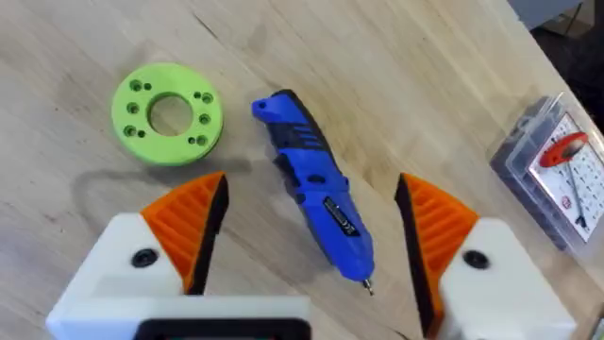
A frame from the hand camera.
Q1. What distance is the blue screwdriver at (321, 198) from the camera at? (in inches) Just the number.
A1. 12.1

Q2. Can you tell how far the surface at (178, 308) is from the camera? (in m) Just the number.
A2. 0.119

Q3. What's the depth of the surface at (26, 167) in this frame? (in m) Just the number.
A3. 0.277

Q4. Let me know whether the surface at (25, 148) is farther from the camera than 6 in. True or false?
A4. true

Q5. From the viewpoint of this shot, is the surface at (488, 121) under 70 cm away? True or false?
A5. true

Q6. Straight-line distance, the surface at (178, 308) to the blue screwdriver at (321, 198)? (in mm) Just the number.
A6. 199

